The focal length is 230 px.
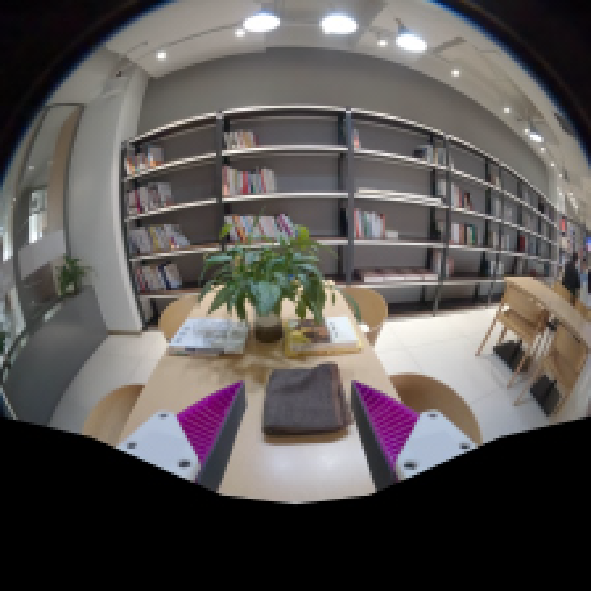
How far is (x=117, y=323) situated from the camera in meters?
2.009

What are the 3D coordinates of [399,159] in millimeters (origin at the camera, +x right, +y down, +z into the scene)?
(925, -1206, 1646)

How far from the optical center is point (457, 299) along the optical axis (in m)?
2.542

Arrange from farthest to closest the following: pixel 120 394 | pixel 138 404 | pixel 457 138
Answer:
pixel 457 138, pixel 120 394, pixel 138 404

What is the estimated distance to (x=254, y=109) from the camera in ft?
4.650

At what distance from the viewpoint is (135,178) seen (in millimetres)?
1628

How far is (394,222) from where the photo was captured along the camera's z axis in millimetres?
2153

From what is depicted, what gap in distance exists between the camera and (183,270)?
2.233 meters

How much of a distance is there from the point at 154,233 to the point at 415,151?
274.1 centimetres

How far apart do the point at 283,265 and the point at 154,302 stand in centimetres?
246.3

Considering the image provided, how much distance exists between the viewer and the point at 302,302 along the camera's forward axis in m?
0.618

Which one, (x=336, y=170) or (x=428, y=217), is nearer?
(x=336, y=170)

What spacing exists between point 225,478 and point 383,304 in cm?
90.7

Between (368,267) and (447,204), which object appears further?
(368,267)

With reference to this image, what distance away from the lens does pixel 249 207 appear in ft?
6.658

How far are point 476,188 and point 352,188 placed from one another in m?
1.807

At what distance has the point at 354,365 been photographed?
61.6 cm

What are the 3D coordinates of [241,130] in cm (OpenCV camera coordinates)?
(-46.7, -140.5, 156.5)

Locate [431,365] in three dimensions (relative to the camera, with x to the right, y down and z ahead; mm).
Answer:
(1100, 574, 1581)

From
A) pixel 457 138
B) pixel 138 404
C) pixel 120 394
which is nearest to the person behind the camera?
pixel 138 404

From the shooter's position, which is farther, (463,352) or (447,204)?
(447,204)

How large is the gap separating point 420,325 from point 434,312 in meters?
0.318

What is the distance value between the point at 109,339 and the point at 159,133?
89.61 inches
